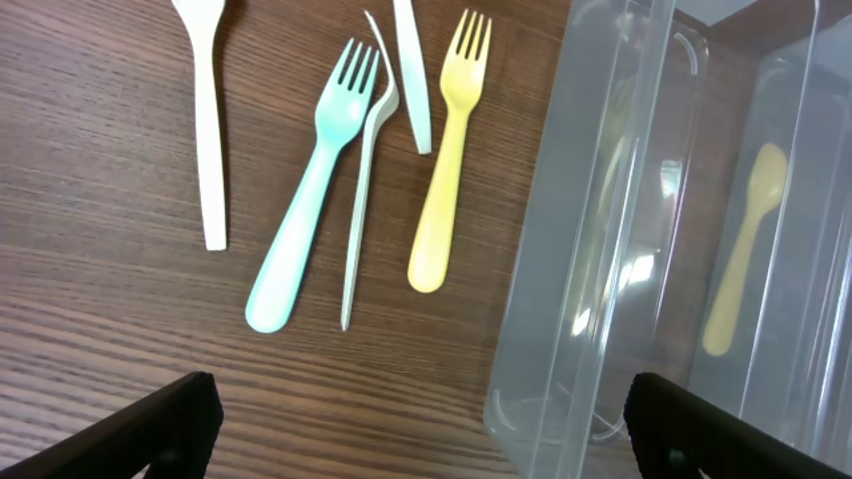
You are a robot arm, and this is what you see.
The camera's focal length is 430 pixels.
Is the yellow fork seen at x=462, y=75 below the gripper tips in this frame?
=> No.
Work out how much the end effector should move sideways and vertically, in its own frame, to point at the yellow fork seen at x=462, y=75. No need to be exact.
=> Aligning the claw with the yellow fork seen at x=462, y=75 in the gripper frame takes 2 cm to the right and 5 cm up.
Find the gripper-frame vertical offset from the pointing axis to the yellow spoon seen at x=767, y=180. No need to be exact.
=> For the arm to point straight at the yellow spoon seen at x=767, y=180, its up/down shift in the end effector's frame is 3 cm down.
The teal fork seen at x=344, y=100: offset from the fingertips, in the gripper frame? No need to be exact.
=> Measured from the fingertips in gripper coordinates, the teal fork seen at x=344, y=100 lies 4 cm to the left, 4 cm up and 17 cm forward.
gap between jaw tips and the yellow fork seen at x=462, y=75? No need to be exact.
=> 20 cm in a straight line.
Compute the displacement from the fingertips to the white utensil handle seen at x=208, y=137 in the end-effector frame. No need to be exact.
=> 11 cm to the left, 2 cm up and 14 cm forward from the fingertips.
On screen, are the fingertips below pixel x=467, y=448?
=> No.
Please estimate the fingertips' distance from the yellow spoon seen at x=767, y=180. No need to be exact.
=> Roughly 35 cm.
